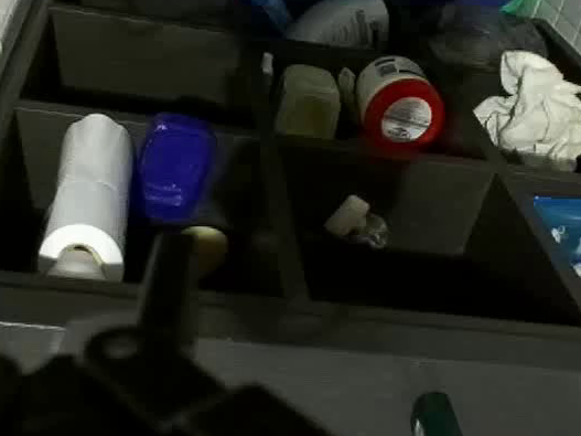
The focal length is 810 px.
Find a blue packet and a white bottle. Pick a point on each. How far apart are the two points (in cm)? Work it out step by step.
Blue packet: pixel (580, 225), depth: about 85.1 cm
White bottle: pixel (90, 190), depth: about 66.3 cm
Difference in the image plane: about 47.5 cm
Depth difference = 85.1 - 66.3 = 18.8 cm
Distance = sqrt(difference in the image plane^2 + depth difference^2) = sqrt(47.5^2 + 18.8^2) = 51.1 cm
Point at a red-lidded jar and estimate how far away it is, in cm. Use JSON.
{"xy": [401, 107], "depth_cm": 97.3}
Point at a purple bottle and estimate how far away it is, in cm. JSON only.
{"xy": [176, 168], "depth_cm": 77.4}
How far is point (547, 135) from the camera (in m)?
1.04
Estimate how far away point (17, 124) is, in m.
0.76
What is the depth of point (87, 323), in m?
0.53
